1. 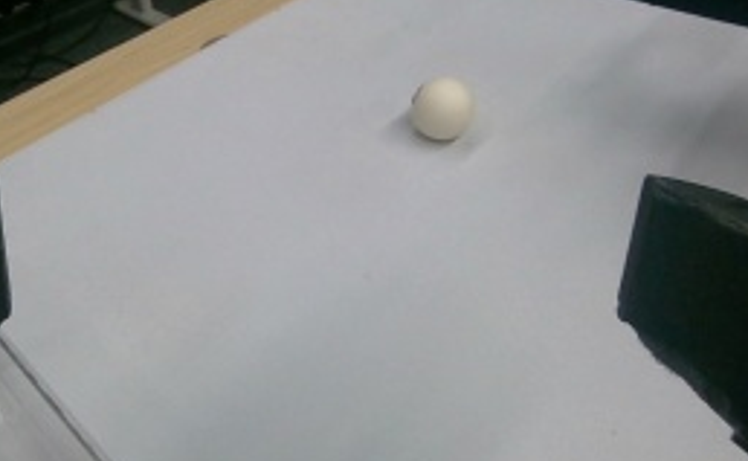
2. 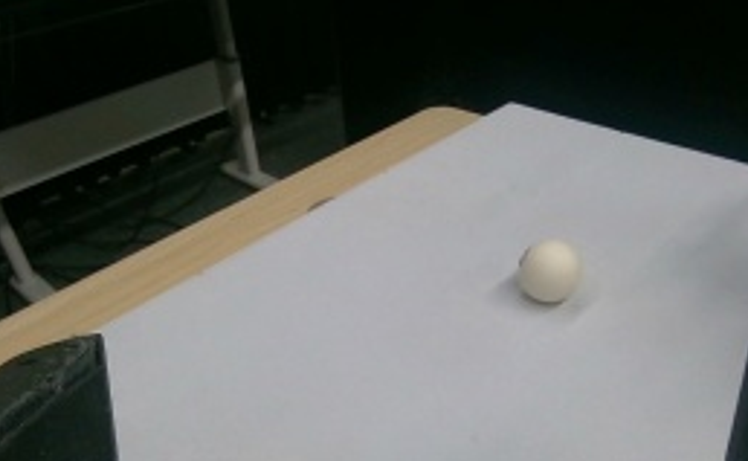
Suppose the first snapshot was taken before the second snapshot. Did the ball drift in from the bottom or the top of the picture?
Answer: the top
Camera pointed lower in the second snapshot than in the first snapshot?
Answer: no
